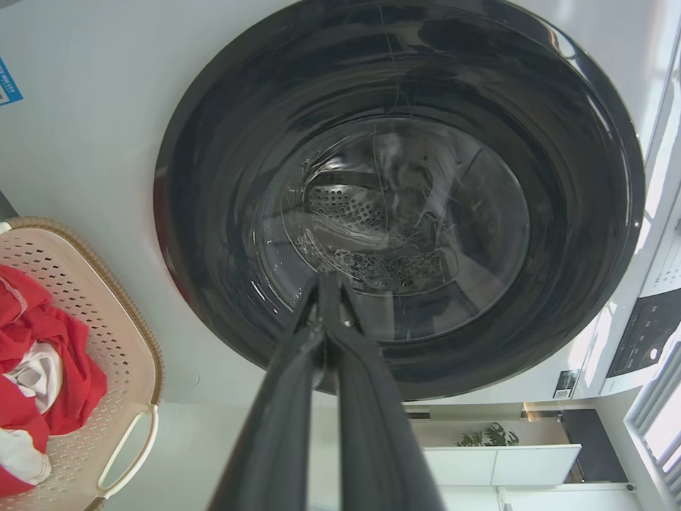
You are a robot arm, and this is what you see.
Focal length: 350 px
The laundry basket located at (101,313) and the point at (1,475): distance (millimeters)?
roughly 191 millimetres

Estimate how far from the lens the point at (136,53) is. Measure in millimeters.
roughly 293 millimetres

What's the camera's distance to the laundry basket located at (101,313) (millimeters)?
roughly 416 millimetres

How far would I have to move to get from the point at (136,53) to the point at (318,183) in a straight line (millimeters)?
roughly 199 millimetres

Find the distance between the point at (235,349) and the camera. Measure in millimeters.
roughly 457 millimetres

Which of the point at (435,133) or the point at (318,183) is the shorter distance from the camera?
the point at (435,133)

